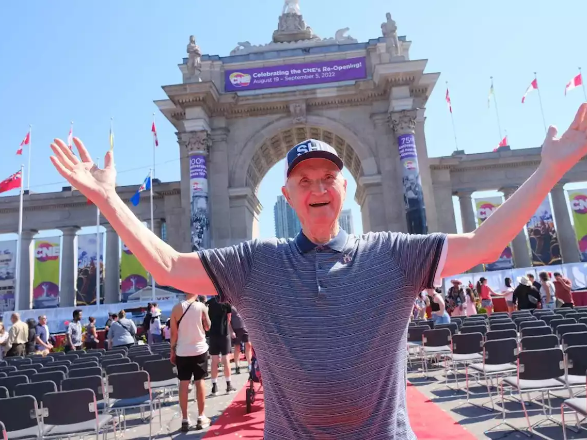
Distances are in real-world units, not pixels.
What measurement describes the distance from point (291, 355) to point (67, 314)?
2656 cm

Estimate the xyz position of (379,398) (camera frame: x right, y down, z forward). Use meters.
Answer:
(0.31, 0.65, 1.66)

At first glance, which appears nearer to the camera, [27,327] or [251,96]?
[27,327]

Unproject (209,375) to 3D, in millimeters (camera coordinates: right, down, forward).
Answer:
(-2404, 4453, 13090)

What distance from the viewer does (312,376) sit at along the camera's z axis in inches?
63.7

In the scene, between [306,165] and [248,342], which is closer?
[306,165]

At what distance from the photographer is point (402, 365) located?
5.84 feet

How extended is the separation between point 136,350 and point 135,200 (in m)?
21.1

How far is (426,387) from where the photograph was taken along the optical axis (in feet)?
31.3

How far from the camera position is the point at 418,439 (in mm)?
5943

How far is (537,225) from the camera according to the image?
114ft

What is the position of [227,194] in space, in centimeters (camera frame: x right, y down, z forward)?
(-448, -173, 3128)

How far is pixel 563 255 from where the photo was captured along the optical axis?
3449cm

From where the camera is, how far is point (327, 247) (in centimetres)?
186

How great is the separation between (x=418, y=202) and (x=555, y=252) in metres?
14.4

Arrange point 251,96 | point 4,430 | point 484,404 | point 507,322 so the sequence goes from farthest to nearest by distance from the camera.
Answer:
point 251,96 > point 507,322 > point 484,404 > point 4,430

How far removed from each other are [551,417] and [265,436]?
6.62 metres

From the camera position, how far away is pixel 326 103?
32.2 meters

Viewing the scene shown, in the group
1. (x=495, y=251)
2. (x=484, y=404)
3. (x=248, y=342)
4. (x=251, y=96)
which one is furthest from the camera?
(x=251, y=96)

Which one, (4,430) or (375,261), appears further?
(4,430)

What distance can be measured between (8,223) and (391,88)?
1286 inches

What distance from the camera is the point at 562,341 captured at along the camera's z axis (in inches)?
311

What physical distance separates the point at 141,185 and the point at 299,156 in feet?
110
